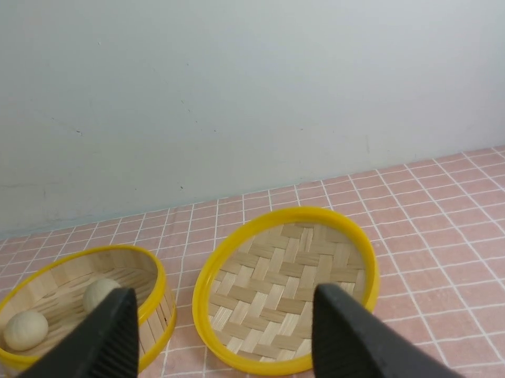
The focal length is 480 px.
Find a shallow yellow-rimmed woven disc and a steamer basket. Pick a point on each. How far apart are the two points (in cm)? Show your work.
Shallow yellow-rimmed woven disc: pixel (300, 248), depth: about 60.2 cm
Steamer basket: pixel (49, 293), depth: about 68.8 cm
Difference across the image: about 35.1 cm
Depth difference = 68.8 - 60.2 = 8.6 cm
Distance = sqrt(difference across the image^2 + depth difference^2) = sqrt(35.1^2 + 8.6^2) = 36.1 cm
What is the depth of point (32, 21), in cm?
75.2
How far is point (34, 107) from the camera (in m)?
0.829
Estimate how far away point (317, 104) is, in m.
0.799
